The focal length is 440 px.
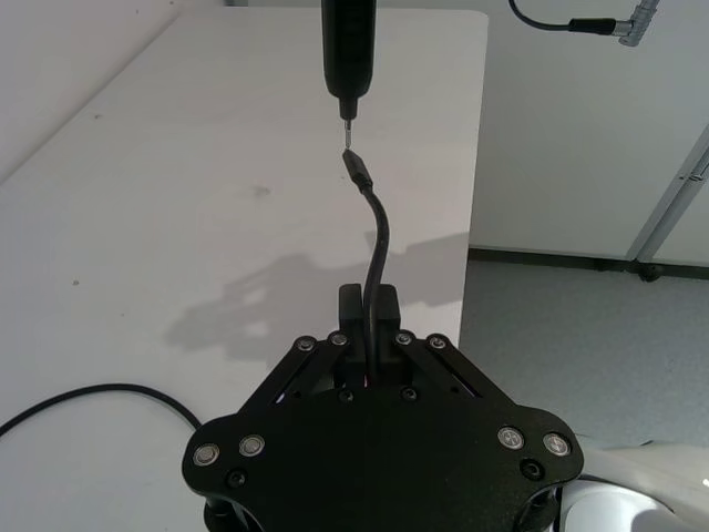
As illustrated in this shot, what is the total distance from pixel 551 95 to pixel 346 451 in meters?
0.996

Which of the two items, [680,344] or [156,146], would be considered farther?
[680,344]

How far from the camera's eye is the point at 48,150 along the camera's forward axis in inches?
19.27

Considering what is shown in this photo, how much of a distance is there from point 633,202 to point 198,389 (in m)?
1.109

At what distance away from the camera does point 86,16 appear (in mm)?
570

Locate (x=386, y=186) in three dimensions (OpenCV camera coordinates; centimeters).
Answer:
(3.4, -8.4, 45.2)

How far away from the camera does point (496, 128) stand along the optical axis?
0.983 meters

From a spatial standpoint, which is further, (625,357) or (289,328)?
(625,357)

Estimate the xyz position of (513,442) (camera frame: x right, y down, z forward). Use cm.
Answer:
(3.9, 4.3, 10.6)

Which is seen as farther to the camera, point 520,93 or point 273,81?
point 520,93

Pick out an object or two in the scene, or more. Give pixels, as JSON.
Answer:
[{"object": "cable", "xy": [381, 238]}]

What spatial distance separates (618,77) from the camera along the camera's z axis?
33.97 inches

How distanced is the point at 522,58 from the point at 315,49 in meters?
0.448

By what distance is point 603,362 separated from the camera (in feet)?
3.454

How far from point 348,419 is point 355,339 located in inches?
1.82

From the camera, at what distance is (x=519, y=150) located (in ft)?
3.307

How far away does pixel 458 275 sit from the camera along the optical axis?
36.7cm

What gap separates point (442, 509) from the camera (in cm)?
9.2
